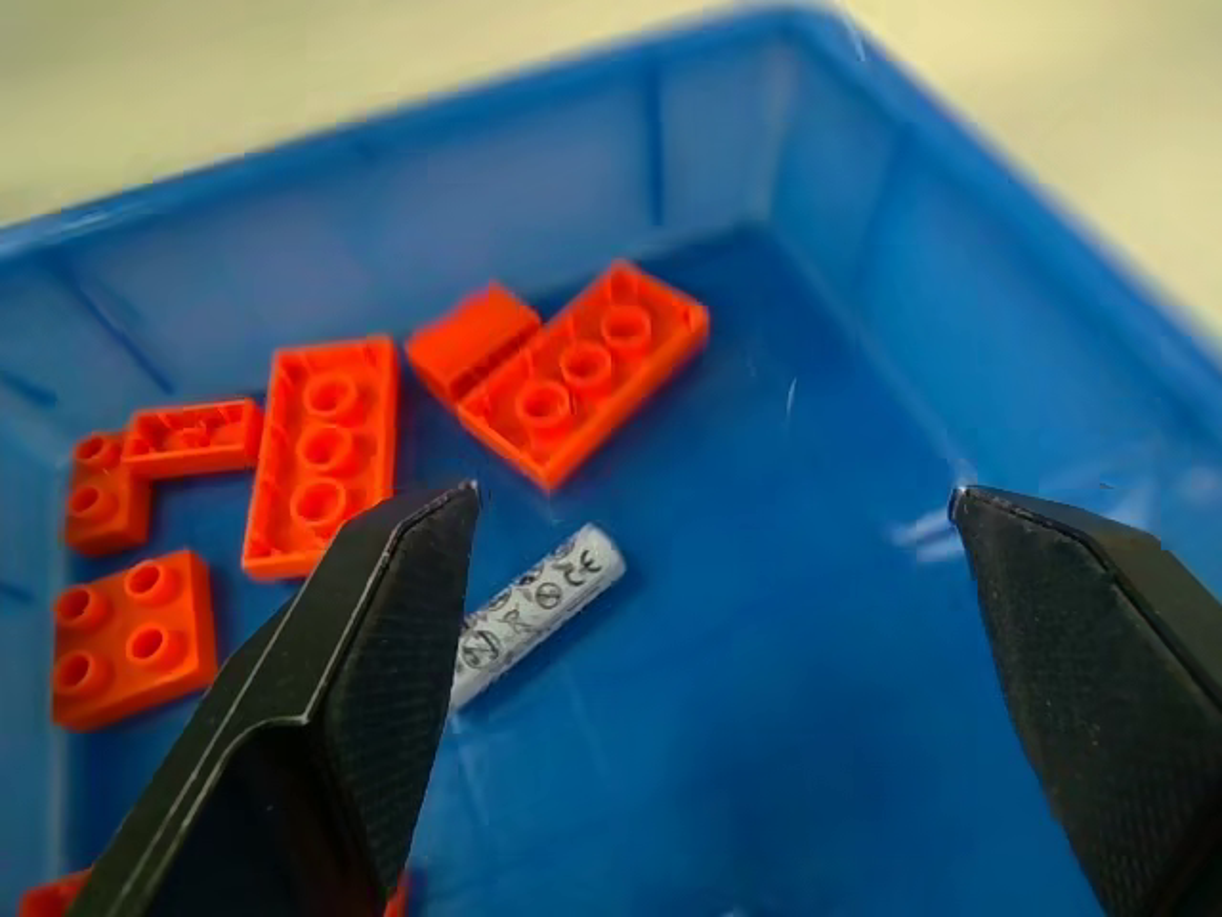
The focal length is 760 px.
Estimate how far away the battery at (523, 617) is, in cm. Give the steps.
True span: about 1.4 cm
Endpoints: (502, 591), (543, 641)
Span in pixels = sqrt((543 - 502)^2 + (641 - 591)^2) = 65 px
Depth = focal length * true span / span in pixels = 760 * 1.4 / 65 = 16.4 cm
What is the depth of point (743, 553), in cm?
17.1
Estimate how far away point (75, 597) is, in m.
0.174
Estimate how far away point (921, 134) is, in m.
0.152
